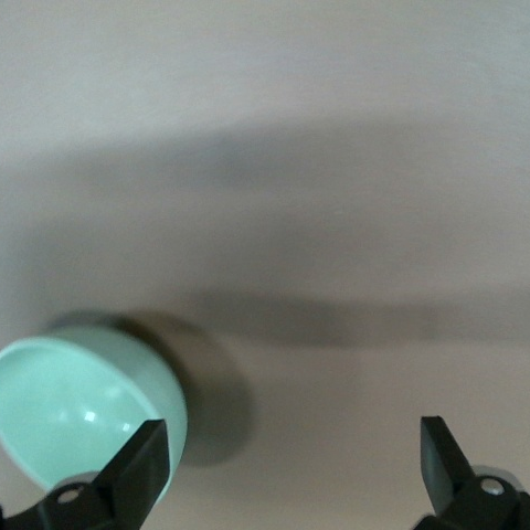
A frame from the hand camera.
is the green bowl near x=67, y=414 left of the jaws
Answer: yes
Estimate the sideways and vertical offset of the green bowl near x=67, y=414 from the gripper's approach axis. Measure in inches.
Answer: Go 6.5 in left and 2.2 in down.
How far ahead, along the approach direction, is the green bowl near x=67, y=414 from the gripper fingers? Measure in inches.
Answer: The green bowl near x=67, y=414: 4.9 in.
